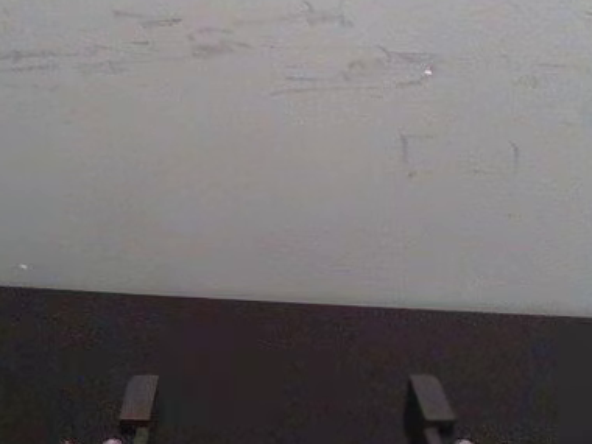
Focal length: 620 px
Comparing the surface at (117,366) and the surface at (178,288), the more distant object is the surface at (178,288).
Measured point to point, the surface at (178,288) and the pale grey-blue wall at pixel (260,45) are 18 centimeters apart.
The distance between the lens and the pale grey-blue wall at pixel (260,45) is 34 centimeters.
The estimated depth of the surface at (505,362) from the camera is 36 centimeters.
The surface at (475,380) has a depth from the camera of 35 centimeters.
